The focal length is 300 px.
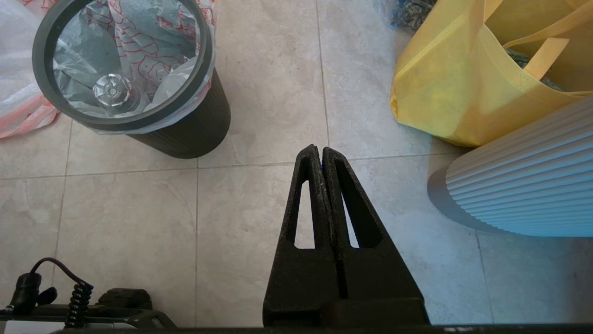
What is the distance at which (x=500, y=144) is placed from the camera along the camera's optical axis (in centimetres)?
42.5

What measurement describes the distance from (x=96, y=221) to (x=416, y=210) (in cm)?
70.5

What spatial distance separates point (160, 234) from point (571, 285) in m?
0.876

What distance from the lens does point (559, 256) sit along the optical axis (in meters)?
0.625

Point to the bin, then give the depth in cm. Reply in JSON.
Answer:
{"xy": [194, 131], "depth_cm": 54.4}

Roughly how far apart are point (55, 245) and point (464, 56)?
883 millimetres

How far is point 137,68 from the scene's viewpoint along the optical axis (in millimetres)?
541

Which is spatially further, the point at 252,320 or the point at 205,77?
the point at 252,320

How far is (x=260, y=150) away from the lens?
0.692 m

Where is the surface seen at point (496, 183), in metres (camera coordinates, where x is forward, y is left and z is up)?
(0.430, -0.292, -0.024)

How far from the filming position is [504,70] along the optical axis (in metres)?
0.379

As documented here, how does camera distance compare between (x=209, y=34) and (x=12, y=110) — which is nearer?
(x=209, y=34)

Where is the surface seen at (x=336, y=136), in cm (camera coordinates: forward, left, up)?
(69.5, -9.0, 7.2)

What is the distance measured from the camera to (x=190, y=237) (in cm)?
64.4

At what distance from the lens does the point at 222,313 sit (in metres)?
0.613

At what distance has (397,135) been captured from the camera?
69.1 centimetres

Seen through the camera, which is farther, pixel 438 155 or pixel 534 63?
pixel 438 155

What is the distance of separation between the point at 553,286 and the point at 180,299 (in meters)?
0.782
